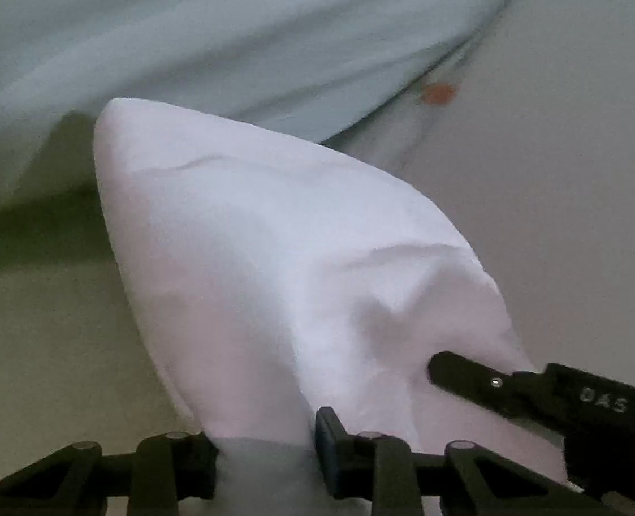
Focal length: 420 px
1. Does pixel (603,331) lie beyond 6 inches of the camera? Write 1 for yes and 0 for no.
1
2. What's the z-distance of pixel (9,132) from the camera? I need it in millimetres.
249 millimetres
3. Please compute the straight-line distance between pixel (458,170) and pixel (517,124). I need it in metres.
0.080 metres
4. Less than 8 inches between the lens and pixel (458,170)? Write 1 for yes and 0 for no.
0
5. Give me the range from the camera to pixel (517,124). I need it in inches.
15.0 inches
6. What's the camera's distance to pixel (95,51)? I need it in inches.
9.6 inches
